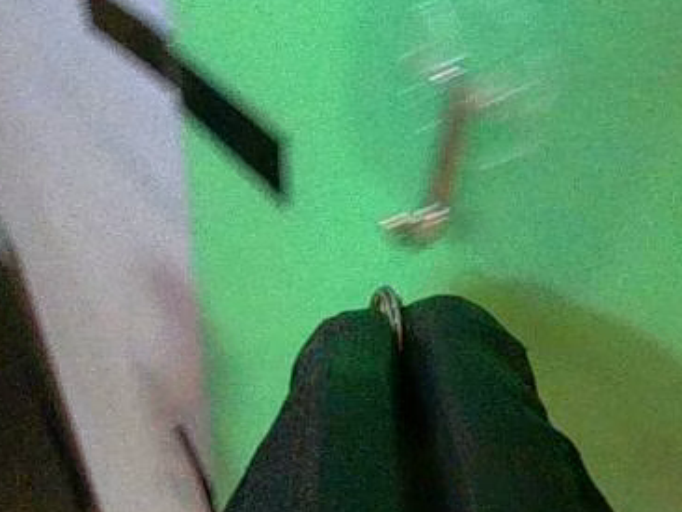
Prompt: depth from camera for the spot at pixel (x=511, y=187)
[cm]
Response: 10.7 cm

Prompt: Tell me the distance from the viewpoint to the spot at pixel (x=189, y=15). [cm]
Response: 17.3 cm

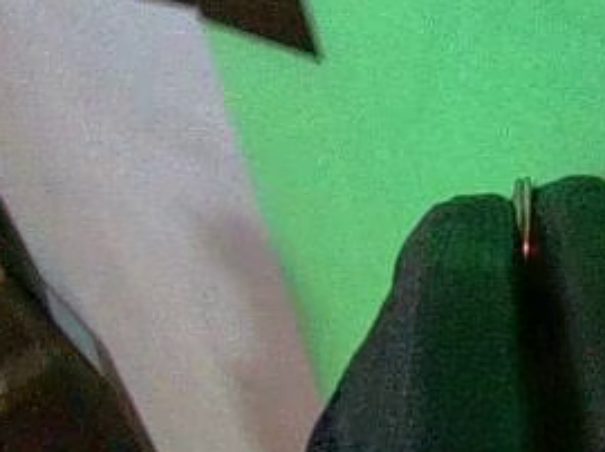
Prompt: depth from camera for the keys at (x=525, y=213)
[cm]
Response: 9.9 cm

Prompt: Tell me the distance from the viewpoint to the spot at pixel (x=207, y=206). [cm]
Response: 27.9 cm

